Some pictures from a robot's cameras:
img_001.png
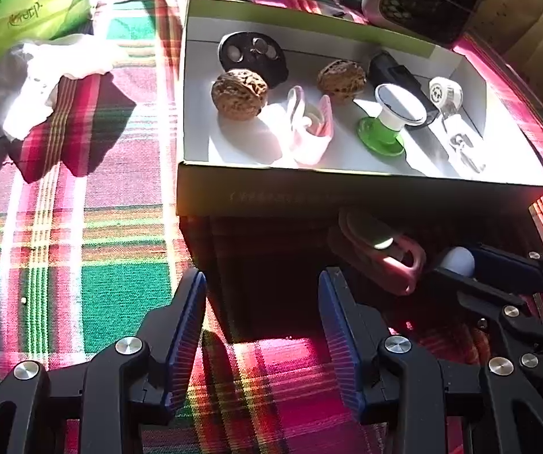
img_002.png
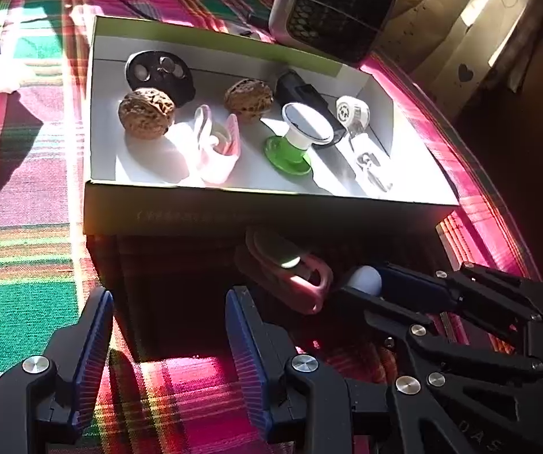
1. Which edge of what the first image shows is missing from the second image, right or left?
left
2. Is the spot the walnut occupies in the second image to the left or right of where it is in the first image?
left
